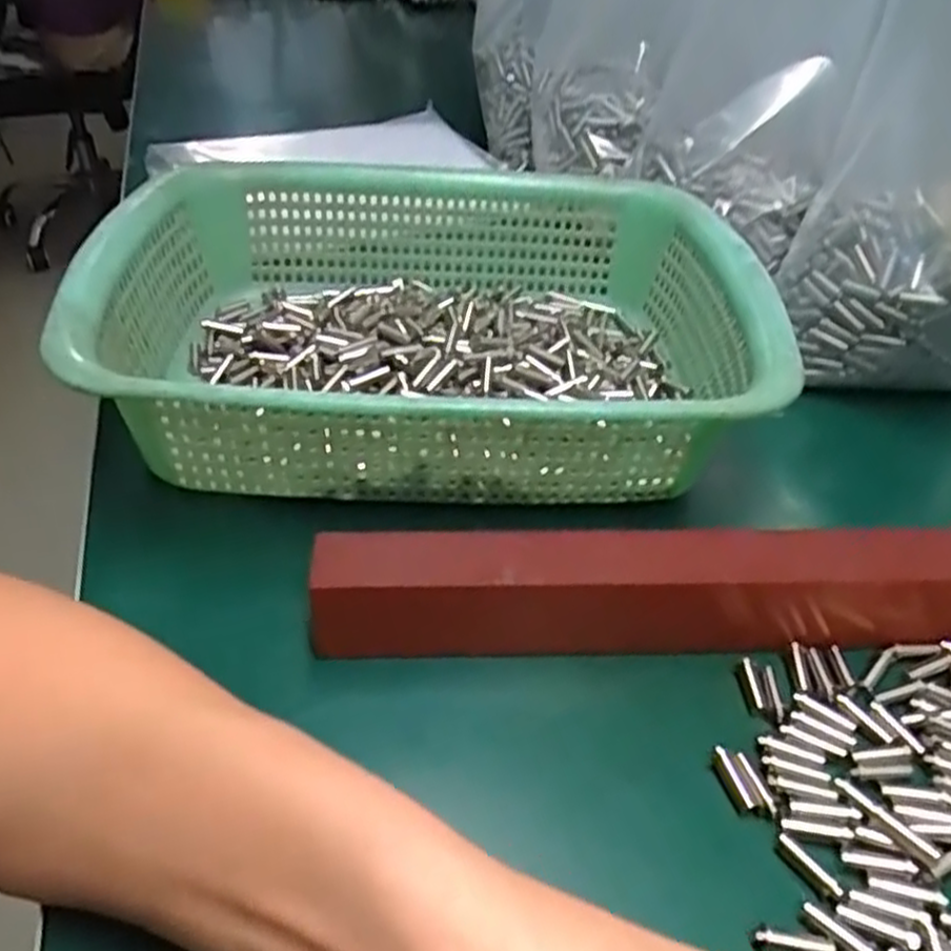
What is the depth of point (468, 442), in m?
0.355
